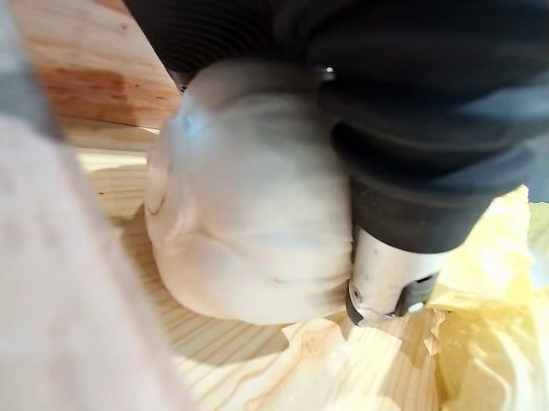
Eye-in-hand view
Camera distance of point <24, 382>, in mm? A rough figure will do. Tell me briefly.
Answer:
Point <24, 382> appears at a camera distance of 92mm.
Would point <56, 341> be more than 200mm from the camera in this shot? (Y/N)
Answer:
N
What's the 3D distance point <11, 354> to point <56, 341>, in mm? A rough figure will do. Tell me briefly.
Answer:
A string stretched from point <11, 354> to point <56, 341> would measure 14mm.
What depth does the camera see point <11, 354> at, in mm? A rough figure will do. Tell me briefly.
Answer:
The depth at point <11, 354> is 94mm.
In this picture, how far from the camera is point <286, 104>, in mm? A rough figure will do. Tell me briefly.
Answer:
Judging by eye, point <286, 104> is 80mm from the camera.
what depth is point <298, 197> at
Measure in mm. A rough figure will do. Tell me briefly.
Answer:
Looking through the camera, point <298, 197> is about 87mm away.
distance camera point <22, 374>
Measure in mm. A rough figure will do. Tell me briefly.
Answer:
The z-distance from the camera to point <22, 374> is 92mm.
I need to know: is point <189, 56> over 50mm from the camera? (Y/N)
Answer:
Y
